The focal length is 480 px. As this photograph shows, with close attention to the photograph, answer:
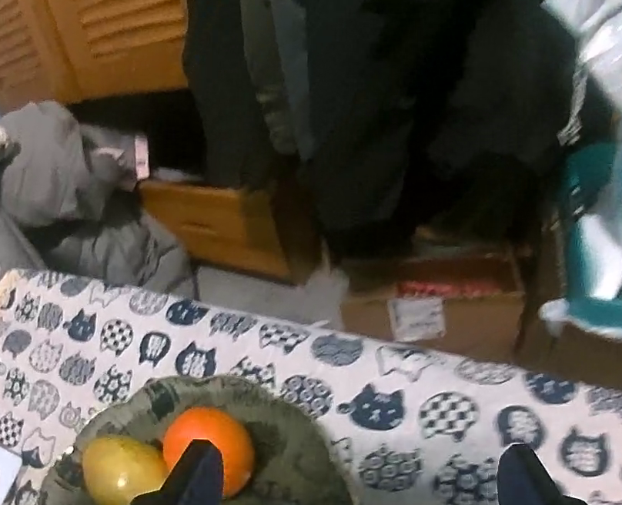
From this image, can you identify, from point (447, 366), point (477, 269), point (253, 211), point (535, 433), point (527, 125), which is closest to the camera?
point (535, 433)

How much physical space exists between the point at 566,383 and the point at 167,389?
0.309 metres

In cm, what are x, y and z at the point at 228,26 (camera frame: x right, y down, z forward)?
(-10.1, -26.9, 51.3)

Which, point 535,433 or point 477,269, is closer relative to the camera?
point 535,433

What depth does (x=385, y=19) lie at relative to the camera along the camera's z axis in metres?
0.399

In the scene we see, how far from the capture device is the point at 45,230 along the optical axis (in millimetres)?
764

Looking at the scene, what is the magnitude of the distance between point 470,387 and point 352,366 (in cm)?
8.9

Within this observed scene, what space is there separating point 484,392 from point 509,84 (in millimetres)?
344

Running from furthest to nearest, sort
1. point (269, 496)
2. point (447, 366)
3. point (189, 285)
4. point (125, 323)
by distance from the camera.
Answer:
point (189, 285)
point (125, 323)
point (447, 366)
point (269, 496)

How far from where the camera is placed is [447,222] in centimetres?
80.9

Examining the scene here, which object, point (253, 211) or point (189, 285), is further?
point (189, 285)

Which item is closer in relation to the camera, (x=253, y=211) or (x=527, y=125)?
(x=527, y=125)

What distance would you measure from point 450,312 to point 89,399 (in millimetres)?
488

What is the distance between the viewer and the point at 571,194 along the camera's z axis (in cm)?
47.3

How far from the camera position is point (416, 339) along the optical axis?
0.673 meters

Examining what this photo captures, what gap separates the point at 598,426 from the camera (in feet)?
0.860

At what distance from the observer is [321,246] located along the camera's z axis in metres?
0.947

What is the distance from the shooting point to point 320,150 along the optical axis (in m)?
0.520

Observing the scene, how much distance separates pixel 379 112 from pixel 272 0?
16.8 cm

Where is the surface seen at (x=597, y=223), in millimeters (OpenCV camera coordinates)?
(328, -45, 479)

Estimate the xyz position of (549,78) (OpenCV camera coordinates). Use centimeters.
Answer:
(23.8, -19.1, 42.7)

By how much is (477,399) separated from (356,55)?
0.323 meters

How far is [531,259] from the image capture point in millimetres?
679
